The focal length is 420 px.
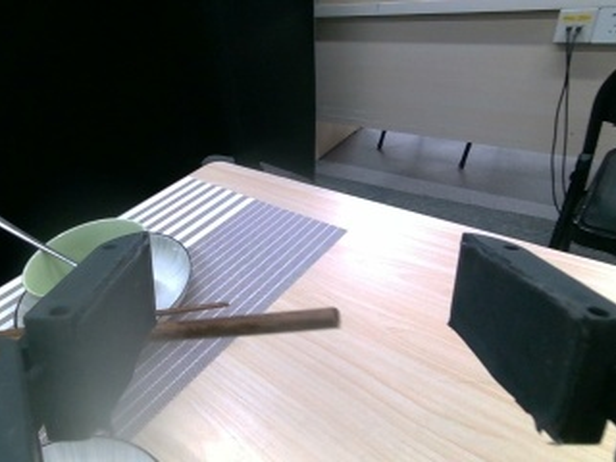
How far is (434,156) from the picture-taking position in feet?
6.637

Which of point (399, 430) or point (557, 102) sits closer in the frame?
point (399, 430)

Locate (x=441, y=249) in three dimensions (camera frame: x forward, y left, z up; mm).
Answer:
(463, -141, -19)

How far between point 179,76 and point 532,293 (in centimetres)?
167.9

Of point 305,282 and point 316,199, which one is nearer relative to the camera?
point 305,282

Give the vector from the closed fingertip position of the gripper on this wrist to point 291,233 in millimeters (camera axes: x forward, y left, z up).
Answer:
(395, 19, 3)

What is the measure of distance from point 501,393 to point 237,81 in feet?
5.011

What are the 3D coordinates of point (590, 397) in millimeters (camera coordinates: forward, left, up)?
(72, -45, -27)

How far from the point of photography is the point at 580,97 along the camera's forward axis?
1.292m

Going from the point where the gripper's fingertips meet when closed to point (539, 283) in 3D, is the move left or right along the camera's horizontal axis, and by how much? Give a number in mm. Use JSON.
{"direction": "right", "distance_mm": 43}

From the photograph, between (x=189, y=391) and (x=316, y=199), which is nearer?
(x=189, y=391)

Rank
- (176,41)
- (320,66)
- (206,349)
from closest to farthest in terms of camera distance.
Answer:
1. (206,349)
2. (176,41)
3. (320,66)

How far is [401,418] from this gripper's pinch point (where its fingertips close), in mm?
247

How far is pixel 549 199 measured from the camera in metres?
1.668

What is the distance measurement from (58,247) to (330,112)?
1586mm

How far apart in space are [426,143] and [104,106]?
1.495 meters

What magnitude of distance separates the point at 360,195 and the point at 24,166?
1255mm

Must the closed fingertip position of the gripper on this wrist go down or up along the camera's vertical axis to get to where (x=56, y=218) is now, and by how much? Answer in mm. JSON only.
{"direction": "up", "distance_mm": 47}

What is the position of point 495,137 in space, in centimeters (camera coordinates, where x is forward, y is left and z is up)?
(151.2, -64.4, 32.4)

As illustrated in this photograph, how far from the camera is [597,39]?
3.880 ft

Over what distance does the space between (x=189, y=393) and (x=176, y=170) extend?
58.20 inches

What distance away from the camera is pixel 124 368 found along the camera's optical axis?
0.260ft

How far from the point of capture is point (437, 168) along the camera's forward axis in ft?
6.344

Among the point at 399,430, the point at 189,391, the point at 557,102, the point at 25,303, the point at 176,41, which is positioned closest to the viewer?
the point at 399,430

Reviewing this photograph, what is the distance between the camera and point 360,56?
163.2 centimetres

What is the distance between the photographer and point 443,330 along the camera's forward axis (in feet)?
1.226

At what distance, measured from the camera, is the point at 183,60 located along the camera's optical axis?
1.552 meters
